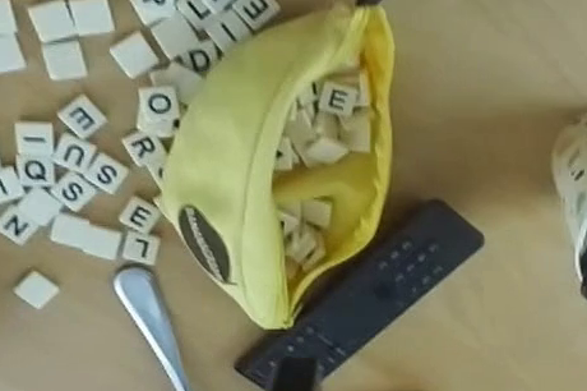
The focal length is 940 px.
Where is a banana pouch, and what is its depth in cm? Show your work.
Pixel: (222, 197)
Edges: (239, 44), (388, 186)
Apparent size = sqrt((388 - 239)^2 + (186 - 44)^2) = 206 px
Actual size ≈ 10.6 cm
Distance = focal length * actual size / apparent size = 940 * 10.6 / 206 = 48.4 cm
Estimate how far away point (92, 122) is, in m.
0.502
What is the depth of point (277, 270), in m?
0.524
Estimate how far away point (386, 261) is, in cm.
54.4
